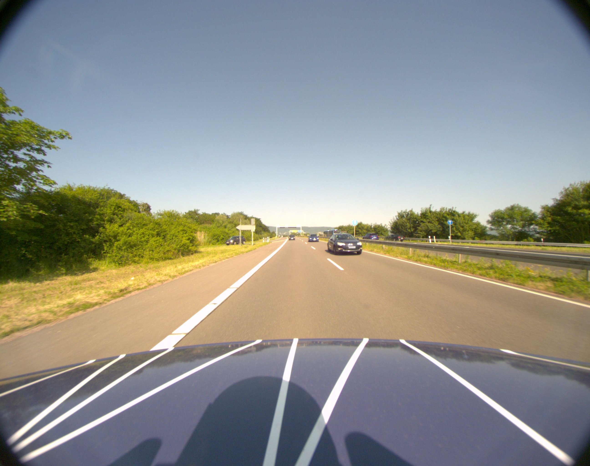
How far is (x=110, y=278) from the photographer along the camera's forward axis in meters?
9.68

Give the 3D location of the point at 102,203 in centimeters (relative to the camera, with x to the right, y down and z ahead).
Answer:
(-1400, -226, 1499)

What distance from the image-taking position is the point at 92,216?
44.9ft

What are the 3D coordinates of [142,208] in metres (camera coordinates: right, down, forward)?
(-45.59, -7.89, 61.36)

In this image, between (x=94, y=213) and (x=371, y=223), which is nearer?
(x=94, y=213)

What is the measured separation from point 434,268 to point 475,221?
43.0m

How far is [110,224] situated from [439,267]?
758 inches

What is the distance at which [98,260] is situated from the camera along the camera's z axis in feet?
40.0

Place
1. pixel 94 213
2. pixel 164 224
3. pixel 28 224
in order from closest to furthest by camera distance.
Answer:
1. pixel 28 224
2. pixel 94 213
3. pixel 164 224

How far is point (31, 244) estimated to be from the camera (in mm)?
10940

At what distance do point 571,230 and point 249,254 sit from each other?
44.5 m

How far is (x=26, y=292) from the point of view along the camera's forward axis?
811cm

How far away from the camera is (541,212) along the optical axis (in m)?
28.4

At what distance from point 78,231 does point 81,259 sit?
1.73 m

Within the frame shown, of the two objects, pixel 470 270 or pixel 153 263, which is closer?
pixel 470 270

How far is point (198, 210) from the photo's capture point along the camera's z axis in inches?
2900

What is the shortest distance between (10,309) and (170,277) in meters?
3.91

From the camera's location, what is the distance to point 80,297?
646 cm

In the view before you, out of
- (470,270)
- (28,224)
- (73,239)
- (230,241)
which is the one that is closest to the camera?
(470,270)

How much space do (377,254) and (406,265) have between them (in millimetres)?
5102

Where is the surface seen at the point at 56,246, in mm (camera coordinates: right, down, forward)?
(-13287, 643, 11490)

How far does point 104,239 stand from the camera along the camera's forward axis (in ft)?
45.9

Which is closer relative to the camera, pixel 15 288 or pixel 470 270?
pixel 470 270
